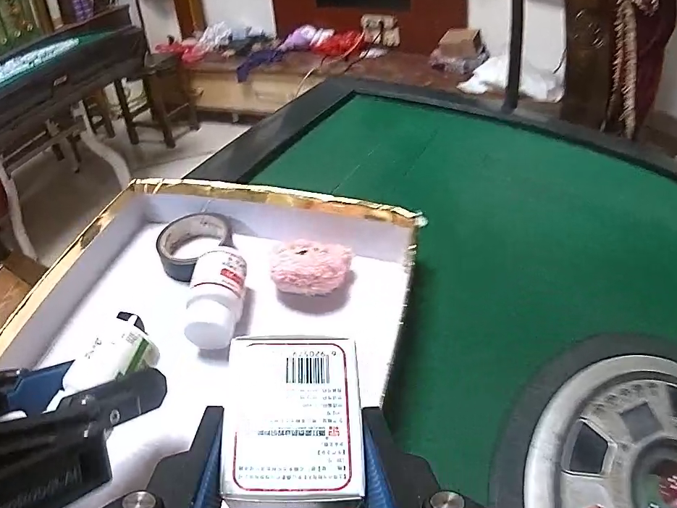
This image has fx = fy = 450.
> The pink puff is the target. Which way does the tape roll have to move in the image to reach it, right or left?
right
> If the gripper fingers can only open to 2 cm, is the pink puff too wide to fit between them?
yes
